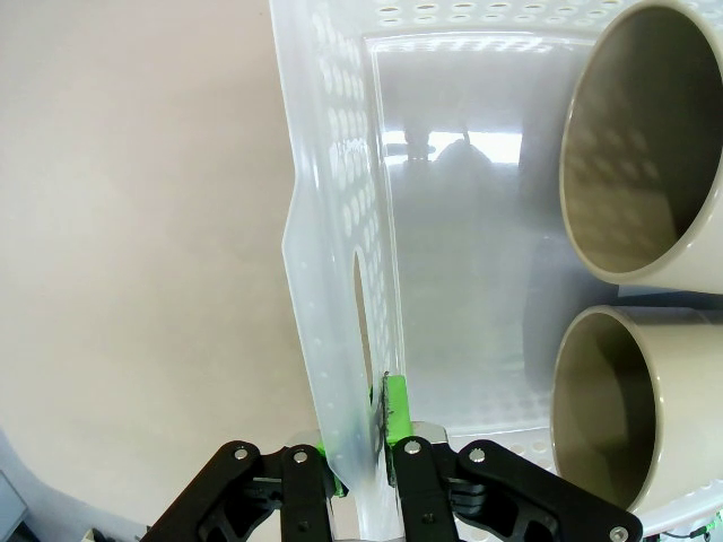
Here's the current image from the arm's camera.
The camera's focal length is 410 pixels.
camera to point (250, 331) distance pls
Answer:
Depth: 0.19 m.
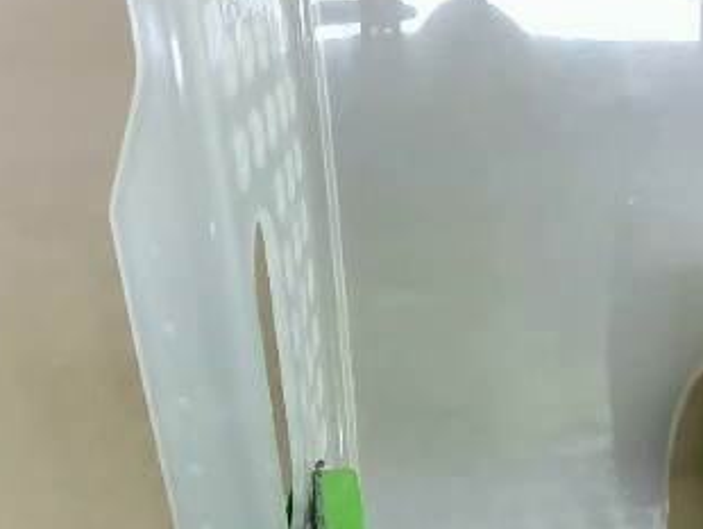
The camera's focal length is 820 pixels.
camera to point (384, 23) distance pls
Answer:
Depth: 0.15 m.
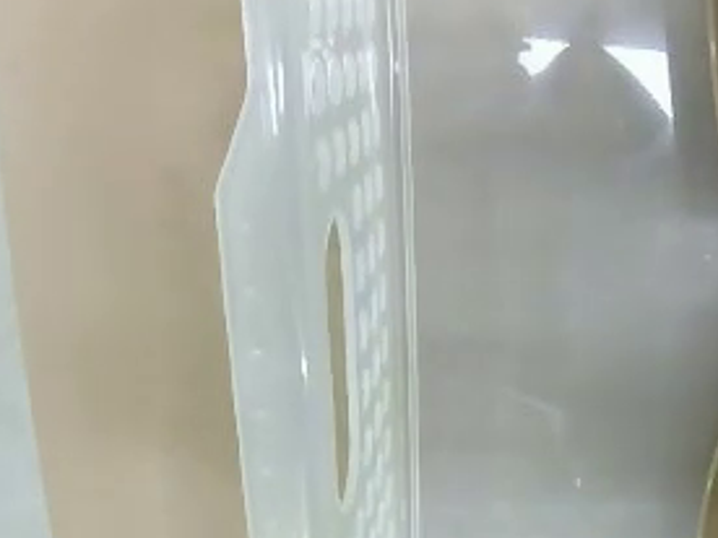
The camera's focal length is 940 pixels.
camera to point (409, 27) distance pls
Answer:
Depth: 0.19 m.
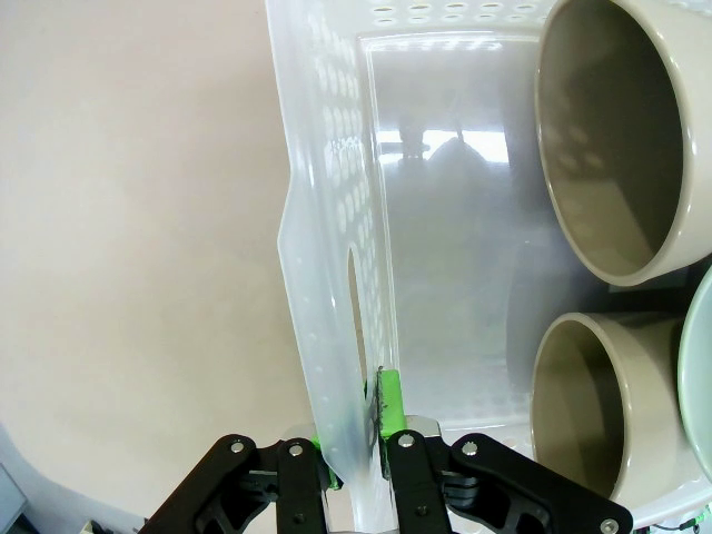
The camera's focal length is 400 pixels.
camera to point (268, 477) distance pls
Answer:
Depth: 0.09 m.
